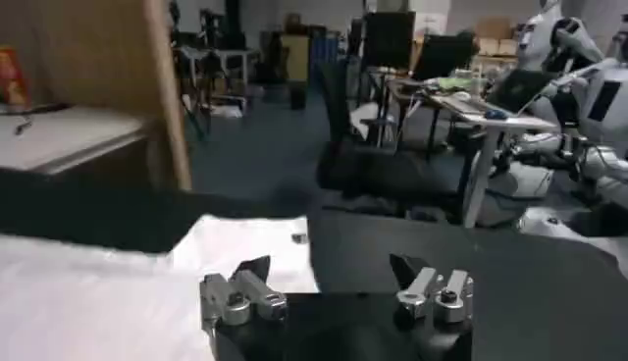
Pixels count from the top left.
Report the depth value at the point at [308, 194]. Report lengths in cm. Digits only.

260.3

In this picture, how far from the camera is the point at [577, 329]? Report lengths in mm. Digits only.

363

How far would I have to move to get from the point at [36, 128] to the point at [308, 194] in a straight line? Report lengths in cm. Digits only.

180.9

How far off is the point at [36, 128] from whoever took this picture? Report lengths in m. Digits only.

1.024

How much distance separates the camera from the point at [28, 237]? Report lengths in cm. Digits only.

47.6

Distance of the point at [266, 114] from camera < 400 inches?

yes

